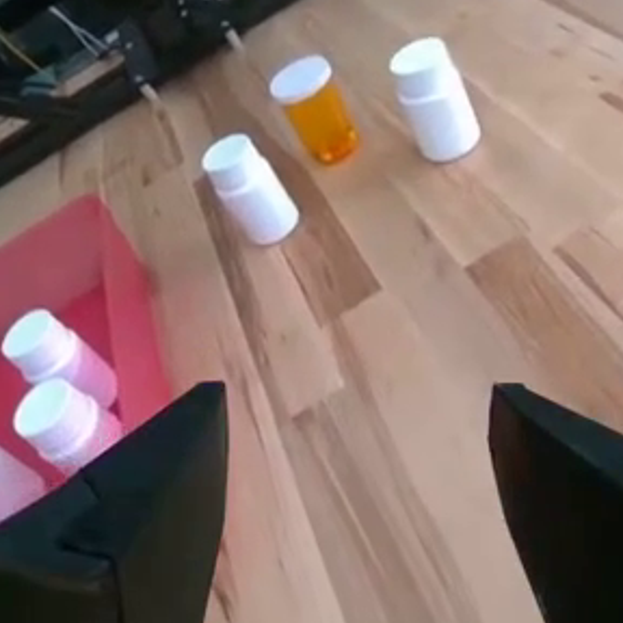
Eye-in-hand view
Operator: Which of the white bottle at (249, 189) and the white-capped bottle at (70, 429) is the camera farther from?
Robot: white bottle
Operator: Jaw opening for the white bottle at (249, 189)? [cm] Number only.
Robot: 3.8
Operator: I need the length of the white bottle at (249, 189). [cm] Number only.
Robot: 7.8
